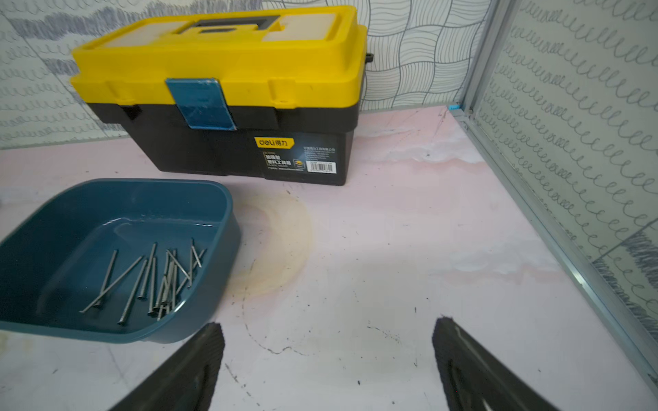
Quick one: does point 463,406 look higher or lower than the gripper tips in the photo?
In the photo, point 463,406 appears lower than the gripper tips.
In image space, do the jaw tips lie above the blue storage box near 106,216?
No.
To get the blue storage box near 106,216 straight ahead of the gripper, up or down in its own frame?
Shift down.
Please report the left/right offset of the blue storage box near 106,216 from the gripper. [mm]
312 millimeters to the left.
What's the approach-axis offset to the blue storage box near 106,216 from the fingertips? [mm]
216 millimeters in the pointing direction.
